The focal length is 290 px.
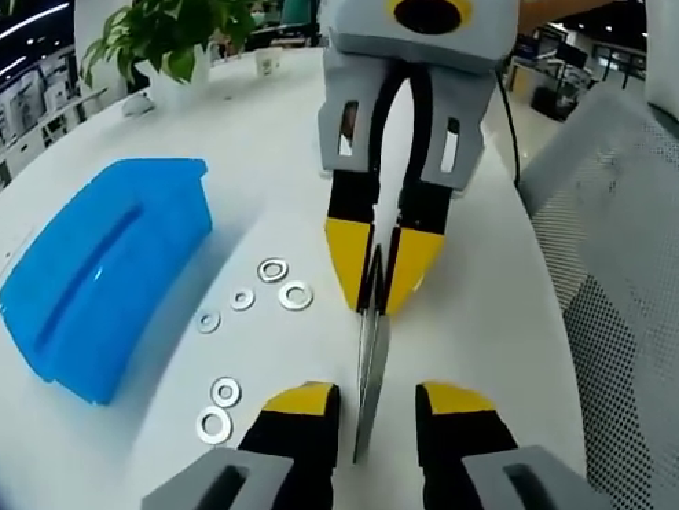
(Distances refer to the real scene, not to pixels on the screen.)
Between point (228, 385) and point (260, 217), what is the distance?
0.422 feet

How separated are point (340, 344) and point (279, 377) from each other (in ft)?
0.115

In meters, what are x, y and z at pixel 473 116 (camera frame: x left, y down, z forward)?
(-0.060, -0.065, 0.113)

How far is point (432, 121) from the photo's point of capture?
0.117 m

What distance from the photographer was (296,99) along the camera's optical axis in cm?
45.6

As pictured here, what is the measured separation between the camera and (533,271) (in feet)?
0.571

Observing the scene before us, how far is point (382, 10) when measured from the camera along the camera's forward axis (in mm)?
73

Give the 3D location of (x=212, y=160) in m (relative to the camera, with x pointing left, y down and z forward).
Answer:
(0.145, -0.105, 0.291)

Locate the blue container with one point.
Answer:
(102,267)

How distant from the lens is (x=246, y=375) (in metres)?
0.128

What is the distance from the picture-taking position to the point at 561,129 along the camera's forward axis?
0.214 meters

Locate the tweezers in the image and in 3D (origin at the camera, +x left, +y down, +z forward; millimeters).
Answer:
(367, 384), at (-12, 60, 125)

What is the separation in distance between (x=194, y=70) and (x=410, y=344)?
2.001 ft

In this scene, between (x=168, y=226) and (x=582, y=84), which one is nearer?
(x=168, y=226)

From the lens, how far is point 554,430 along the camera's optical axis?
0.096 metres

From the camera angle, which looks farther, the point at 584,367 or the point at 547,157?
the point at 547,157

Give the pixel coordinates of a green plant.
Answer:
[171,40]

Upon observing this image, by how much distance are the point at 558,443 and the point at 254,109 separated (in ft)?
1.750

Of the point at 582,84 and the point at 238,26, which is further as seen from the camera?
the point at 582,84

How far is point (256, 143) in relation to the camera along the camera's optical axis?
31.6cm
